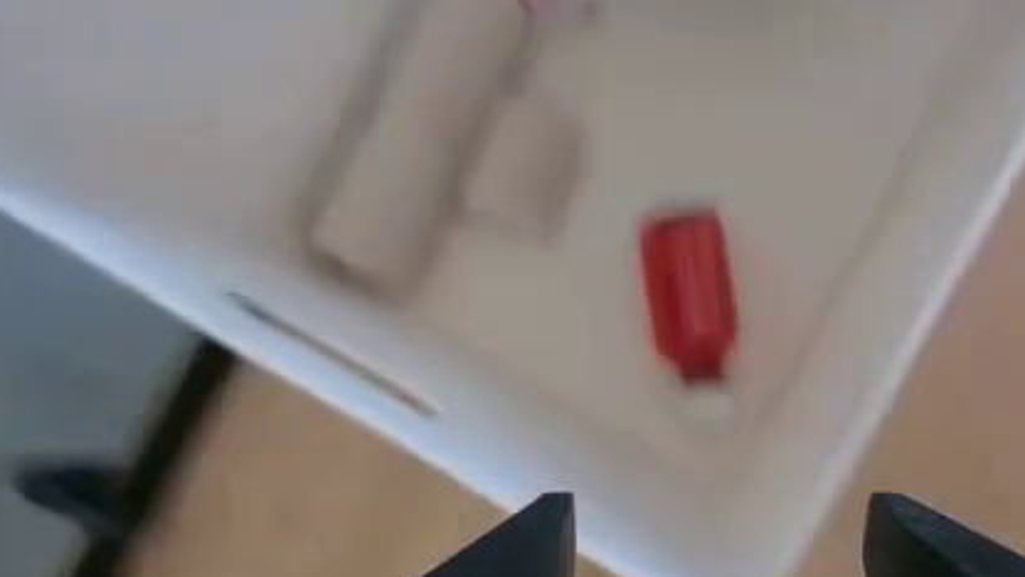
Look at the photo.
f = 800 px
<question>Could you tell me the width of the red tube? Answer in cm.</question>
<answer>4.1 cm</answer>
<question>Roughly how long would you say the red tube is? Answer in cm.</question>
<answer>8.5 cm</answer>
<question>If I'm looking through this camera, how far away is the beige roll? Answer in cm.</question>
<answer>38.8 cm</answer>
<question>Guess how far the red tube is from the lens. Answer in cm.</question>
<answer>38.6 cm</answer>
